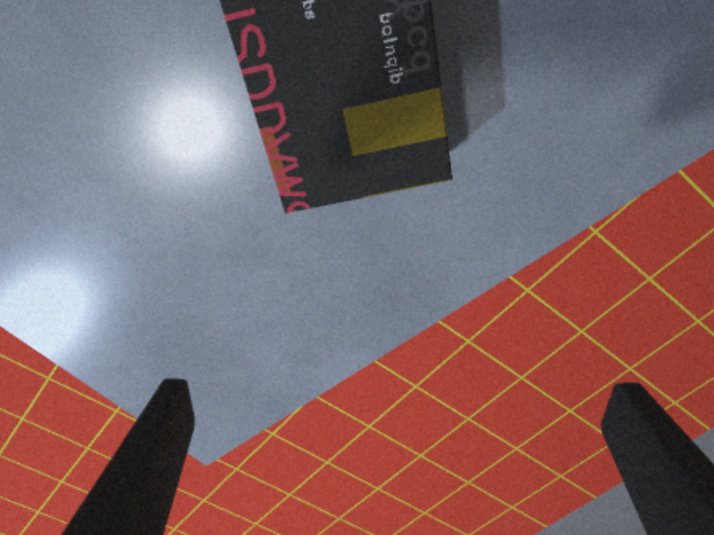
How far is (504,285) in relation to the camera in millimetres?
235

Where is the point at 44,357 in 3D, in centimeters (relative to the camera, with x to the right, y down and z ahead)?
(-15.1, 4.3, 25.3)

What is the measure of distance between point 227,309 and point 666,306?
196 mm

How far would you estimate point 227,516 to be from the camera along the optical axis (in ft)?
1.046

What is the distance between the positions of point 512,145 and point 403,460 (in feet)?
0.592

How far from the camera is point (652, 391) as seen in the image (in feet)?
0.879

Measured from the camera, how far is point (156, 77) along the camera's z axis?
7.34 inches

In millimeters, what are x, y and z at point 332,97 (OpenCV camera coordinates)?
(-8, -53, 168)

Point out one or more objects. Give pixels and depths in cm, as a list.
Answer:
- box (339, 50): 16.1 cm

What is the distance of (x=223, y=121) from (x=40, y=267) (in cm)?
10.6

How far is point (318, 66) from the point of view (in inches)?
6.42

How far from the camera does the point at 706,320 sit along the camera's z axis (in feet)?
0.806

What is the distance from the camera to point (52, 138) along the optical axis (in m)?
0.197

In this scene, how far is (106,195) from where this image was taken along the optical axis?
0.685 feet
